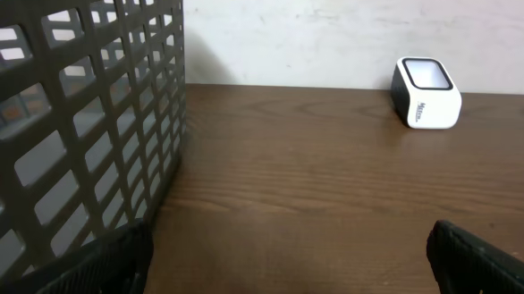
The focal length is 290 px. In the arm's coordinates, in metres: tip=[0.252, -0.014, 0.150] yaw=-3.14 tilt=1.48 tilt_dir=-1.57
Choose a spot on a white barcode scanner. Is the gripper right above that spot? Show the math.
White barcode scanner: pixel (426, 96)
Spot straight below the gripper: below the picture
Offset right in the picture ≈ 0.228 m
Offset up in the picture ≈ 0.368 m
Picture right, in the arm's axes = (cos(yaw), sin(yaw)) = (cos(-3.14), sin(-3.14)) = (-1.000, -0.002)
Picture up, in the arm's axes = (-sin(yaw), cos(yaw)) = (0.002, -1.000)
Move = offset right × picture right + offset up × picture up = 0.228 × (-1.000, -0.002) + 0.368 × (0.002, -1.000) = (-0.227, -0.368) m
Target = tip + move = (0.252, -0.014) + (-0.227, -0.368) = (0.025, -0.382) m
Length of the move = √((-0.227)² + (-0.368)²) = 0.432 m
Lined up (within 0.02 m)? 0.432 ≥ 0.02, so no
